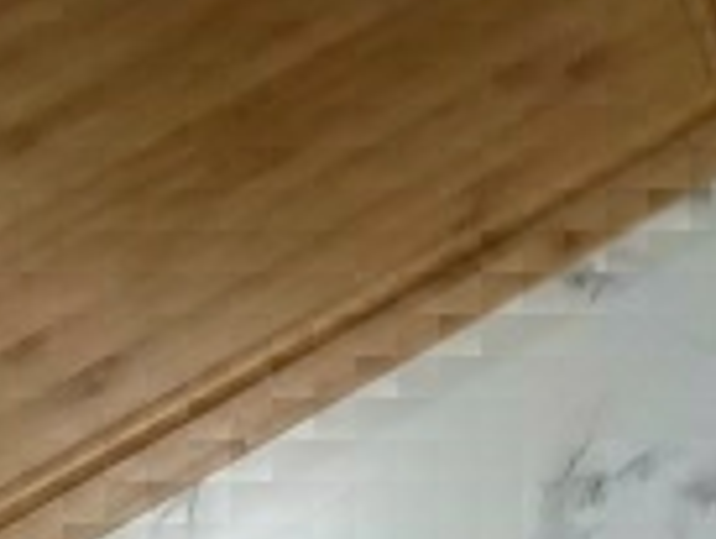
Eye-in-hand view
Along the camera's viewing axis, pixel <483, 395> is 450 millimeters out.
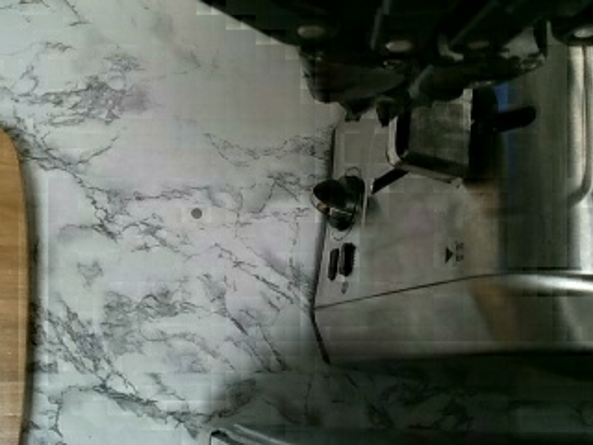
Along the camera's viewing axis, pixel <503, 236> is 189 millimeters out.
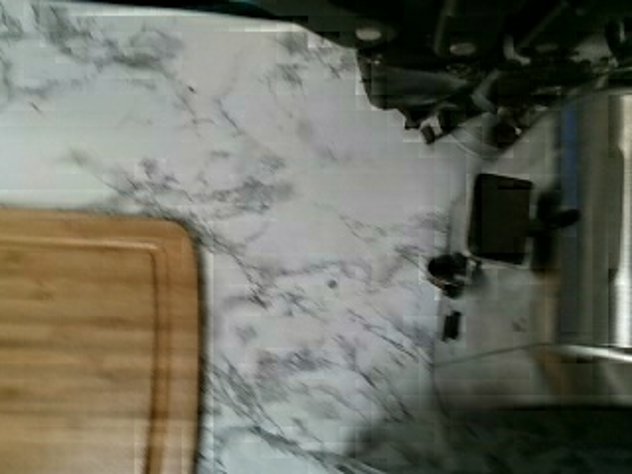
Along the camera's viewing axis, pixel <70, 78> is 432 millimeters out.
